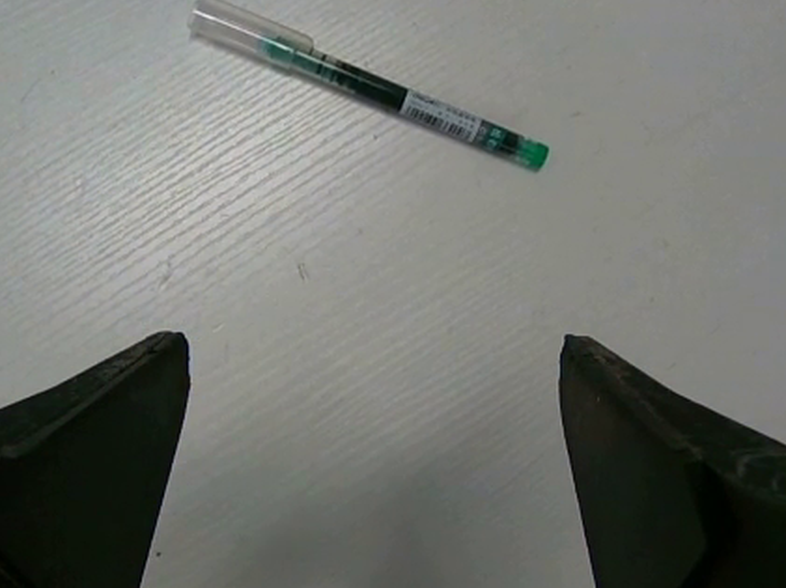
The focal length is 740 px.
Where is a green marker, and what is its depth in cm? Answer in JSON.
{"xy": [221, 23], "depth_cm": 27.1}
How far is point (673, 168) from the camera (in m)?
0.294
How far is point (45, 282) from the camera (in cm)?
25.6
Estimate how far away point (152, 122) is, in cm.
26.5
